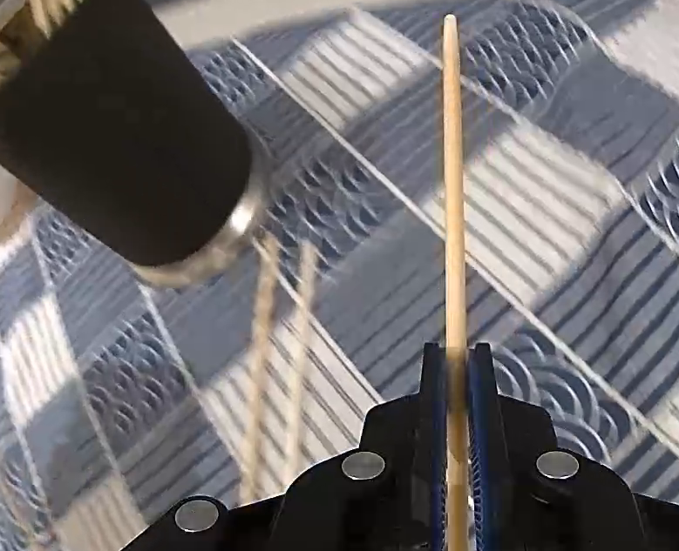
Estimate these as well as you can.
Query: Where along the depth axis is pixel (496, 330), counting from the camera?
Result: That's 23 centimetres.
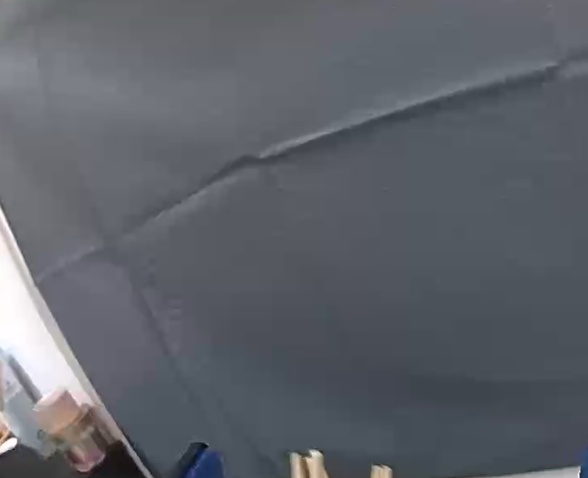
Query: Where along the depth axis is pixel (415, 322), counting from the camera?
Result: That's 35 centimetres.
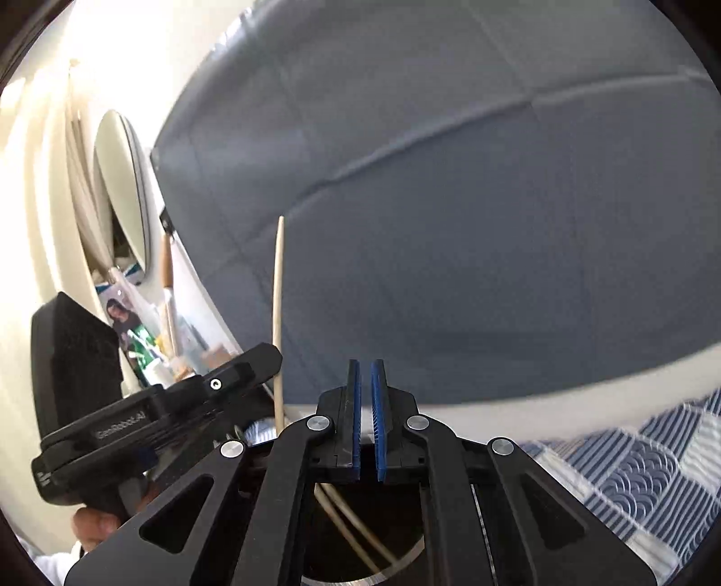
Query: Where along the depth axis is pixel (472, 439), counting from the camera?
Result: That's 28 centimetres.
